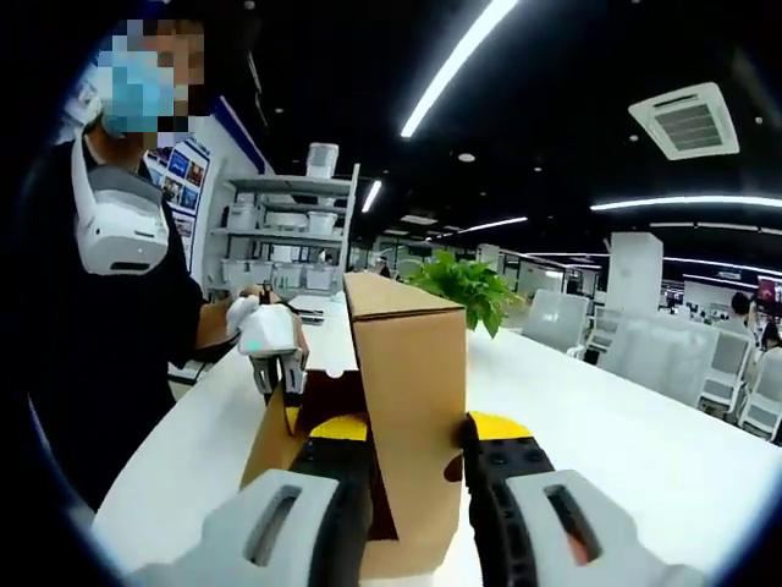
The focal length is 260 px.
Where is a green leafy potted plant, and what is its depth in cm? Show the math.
Pixel: (471, 284)
Opposite edges: (433, 262), (503, 315)
Span in pixels = sqrt((503 - 433)^2 + (315 - 262)^2) = 88 px
Real span ≈ 26.5 cm
Depth = focal length * real span / span in pixels = 260 * 26.5 / 88 = 78.3 cm
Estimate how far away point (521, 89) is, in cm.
156.9
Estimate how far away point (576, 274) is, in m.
4.893
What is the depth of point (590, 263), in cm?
463.9
